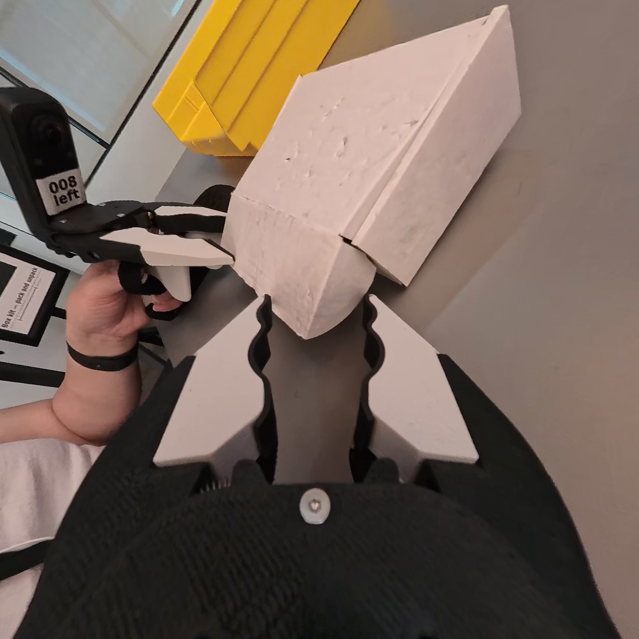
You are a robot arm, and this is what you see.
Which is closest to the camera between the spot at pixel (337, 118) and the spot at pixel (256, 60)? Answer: the spot at pixel (337, 118)
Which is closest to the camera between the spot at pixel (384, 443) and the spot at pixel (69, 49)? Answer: the spot at pixel (384, 443)
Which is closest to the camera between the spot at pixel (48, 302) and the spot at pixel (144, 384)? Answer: the spot at pixel (48, 302)
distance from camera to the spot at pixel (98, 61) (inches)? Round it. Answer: 77 inches
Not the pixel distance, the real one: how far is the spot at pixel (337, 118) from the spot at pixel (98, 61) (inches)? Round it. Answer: 118 inches
